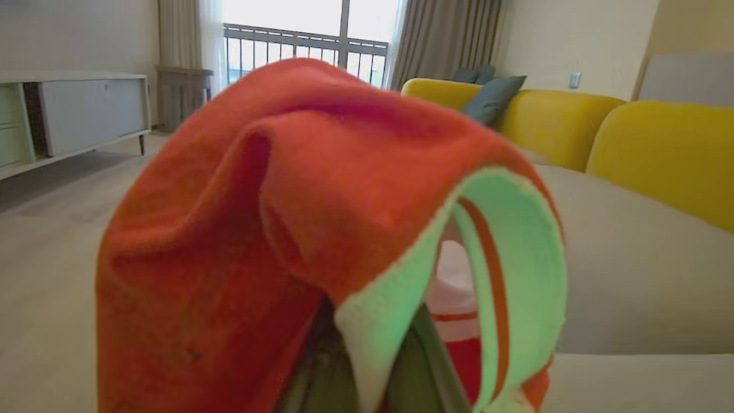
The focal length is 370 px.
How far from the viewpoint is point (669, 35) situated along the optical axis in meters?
1.89

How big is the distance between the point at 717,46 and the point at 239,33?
12.513 ft

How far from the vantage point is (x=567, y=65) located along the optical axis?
8.367ft

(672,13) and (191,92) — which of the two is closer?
(672,13)

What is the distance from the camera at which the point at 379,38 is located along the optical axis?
12.952 feet

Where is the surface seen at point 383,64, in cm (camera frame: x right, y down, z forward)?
(18.3, -156.8, 402.8)

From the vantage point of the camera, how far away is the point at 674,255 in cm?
76.2

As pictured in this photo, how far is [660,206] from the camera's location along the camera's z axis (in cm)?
108.5

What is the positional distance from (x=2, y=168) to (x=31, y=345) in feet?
3.19

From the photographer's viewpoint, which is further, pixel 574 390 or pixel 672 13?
pixel 672 13

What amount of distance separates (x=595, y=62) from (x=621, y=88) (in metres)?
0.34

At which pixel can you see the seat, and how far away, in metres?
(678, 277), 0.678 metres

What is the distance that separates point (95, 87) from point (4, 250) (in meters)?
1.02

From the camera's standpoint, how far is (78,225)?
1.46m

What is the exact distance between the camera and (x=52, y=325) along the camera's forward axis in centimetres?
92.1

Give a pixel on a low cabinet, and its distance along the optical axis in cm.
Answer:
(4, 127), 139.3 cm

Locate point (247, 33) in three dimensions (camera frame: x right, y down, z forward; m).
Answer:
(-1.237, -1.784, 3.747)

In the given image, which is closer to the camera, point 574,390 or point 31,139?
point 574,390

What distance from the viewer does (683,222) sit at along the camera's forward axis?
0.95 meters
